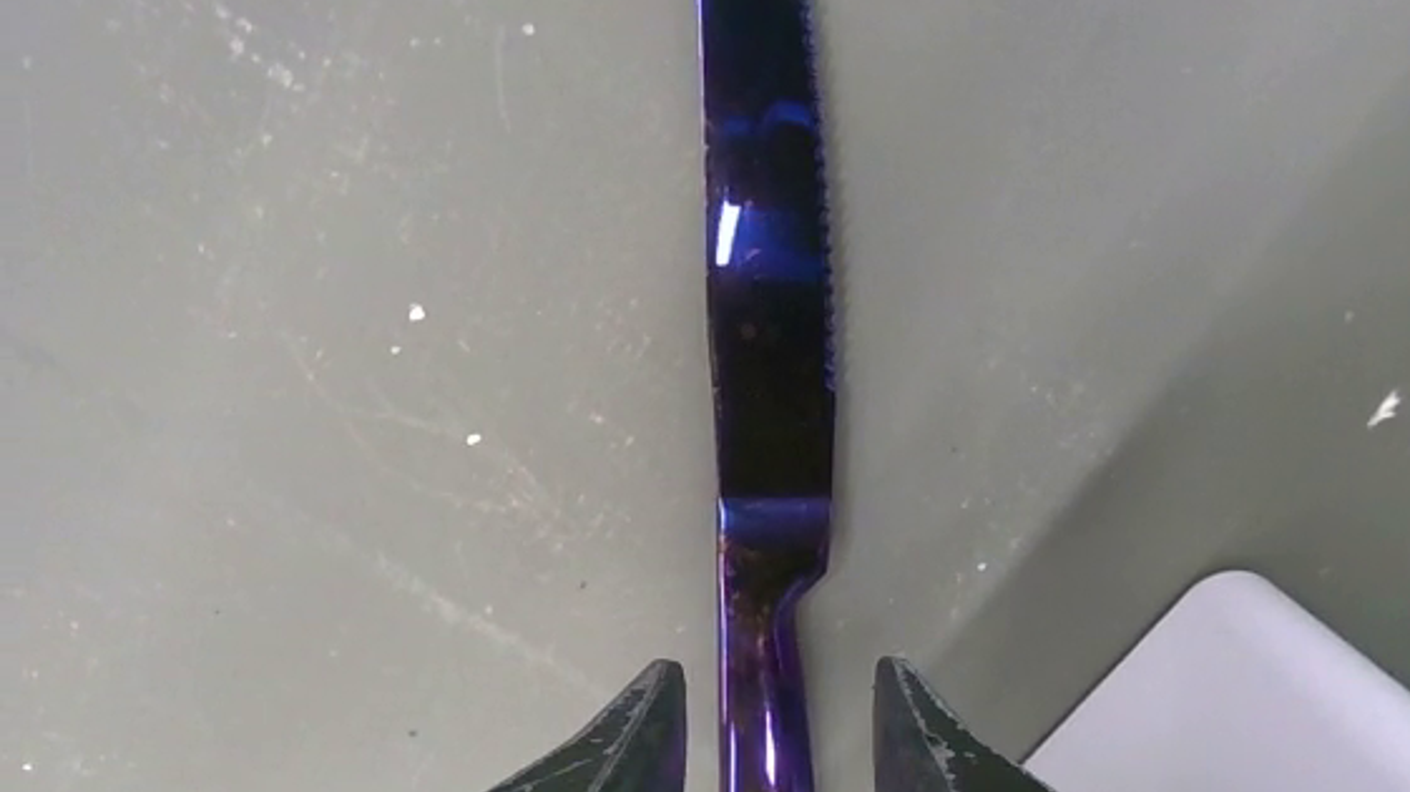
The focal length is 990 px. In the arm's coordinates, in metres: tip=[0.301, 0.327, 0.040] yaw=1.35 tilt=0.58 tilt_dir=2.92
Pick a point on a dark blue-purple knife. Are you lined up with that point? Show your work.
Dark blue-purple knife: at (762, 116)
Where the gripper would land: (780, 630)
Error right in the picture ≈ -0.003 m
Error up in the picture ≈ 0.081 m
Picture right, in the arm's axes = (cos(yaw), sin(yaw)) = (cos(1.35), sin(1.35)) = (0.219, 0.976)
Picture up, in the arm's axes = (-sin(yaw), cos(yaw)) = (-0.976, 0.219)
Move = error right * picture right + error up * picture up = -0.003 * (0.219, 0.976) + 0.081 * (-0.976, 0.219) = (-0.080, 0.015) m
Target = tip + move = (0.301, 0.327) + (-0.080, 0.015) = (0.221, 0.342) m
Distance to move = sqrt((-0.080)^2 + 0.015^2) = 0.081 m
Lined up (within 0.02 m)? 0.081 >= 0.02, so no
